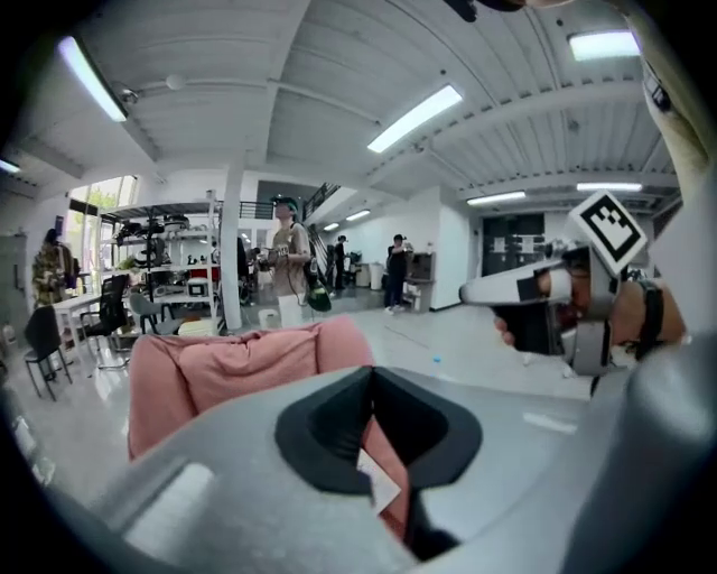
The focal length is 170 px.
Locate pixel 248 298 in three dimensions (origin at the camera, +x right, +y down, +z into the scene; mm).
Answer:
(-1927, 240, 2496)

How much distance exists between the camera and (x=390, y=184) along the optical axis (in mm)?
3260

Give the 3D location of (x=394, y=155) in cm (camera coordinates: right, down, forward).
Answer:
(49.4, -205.3, 227.9)

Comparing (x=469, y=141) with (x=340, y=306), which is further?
(x=340, y=306)

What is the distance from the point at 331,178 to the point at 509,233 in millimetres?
4751

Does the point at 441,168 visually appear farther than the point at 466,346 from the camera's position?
Yes

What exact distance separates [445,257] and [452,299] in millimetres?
1062

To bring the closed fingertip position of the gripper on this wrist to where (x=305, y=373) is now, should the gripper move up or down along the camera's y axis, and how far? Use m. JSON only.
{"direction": "down", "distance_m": 0.196}

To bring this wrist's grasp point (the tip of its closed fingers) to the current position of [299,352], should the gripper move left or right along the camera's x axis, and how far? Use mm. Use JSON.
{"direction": "left", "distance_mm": 184}

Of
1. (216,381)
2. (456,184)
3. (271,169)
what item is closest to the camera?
(216,381)

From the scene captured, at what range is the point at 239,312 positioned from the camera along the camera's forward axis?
2213 millimetres

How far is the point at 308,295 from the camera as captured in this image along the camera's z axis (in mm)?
1563

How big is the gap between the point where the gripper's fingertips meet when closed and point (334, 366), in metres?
0.390

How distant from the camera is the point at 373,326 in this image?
103.15 inches

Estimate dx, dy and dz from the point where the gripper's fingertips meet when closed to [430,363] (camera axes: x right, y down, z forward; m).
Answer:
(0.704, 0.791, 1.522)

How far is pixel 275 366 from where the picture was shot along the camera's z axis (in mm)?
381

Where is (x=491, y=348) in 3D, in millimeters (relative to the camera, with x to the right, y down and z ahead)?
(1642, 822, 1801)

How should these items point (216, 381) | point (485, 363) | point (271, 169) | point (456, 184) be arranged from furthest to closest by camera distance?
point (456, 184) > point (271, 169) > point (485, 363) > point (216, 381)

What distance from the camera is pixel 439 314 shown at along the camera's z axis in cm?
318.4

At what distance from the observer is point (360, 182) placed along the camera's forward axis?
9.808 feet

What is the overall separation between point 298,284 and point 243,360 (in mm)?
1154

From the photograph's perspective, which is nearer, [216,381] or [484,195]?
[216,381]

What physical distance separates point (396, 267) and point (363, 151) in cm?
206.0

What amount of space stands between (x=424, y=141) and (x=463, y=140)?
0.553 meters

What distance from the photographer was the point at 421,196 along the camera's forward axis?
3.337 metres

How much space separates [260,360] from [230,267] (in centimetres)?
244.5

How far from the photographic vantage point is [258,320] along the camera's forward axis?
8.050ft
